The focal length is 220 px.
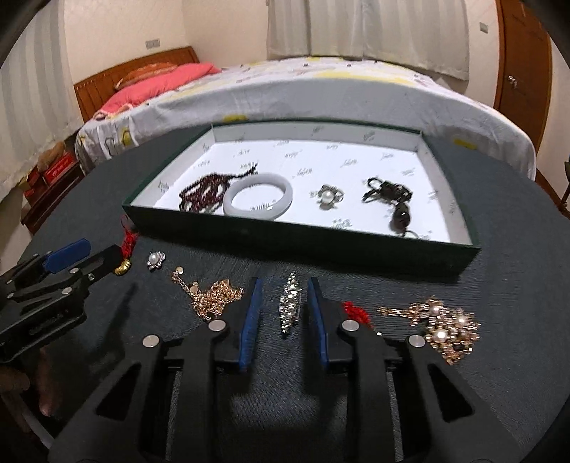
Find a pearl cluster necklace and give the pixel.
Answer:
[438, 328]

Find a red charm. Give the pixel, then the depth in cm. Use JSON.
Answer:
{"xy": [356, 311], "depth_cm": 11.9}

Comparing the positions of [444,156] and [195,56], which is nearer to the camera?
[444,156]

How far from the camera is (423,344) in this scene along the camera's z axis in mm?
60

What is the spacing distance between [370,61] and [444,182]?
1.684 meters

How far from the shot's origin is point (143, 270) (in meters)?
0.171

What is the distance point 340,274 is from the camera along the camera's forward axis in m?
0.150

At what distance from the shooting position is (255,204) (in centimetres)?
21.2

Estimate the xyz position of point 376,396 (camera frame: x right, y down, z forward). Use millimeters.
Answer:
(25, 46, 43)

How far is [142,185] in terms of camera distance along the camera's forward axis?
0.217 m

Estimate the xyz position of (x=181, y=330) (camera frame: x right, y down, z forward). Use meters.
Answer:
(-0.073, 0.070, 0.130)

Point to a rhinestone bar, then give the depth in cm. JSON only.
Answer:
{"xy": [289, 302], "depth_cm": 13.4}

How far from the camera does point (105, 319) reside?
13.5cm

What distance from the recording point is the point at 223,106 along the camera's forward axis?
1.669 feet

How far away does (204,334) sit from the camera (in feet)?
0.229

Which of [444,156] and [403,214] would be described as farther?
[444,156]

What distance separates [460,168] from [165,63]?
171.6 centimetres

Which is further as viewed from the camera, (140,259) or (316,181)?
(316,181)

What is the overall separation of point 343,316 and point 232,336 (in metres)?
0.045

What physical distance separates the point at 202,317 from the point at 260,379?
2.30 inches
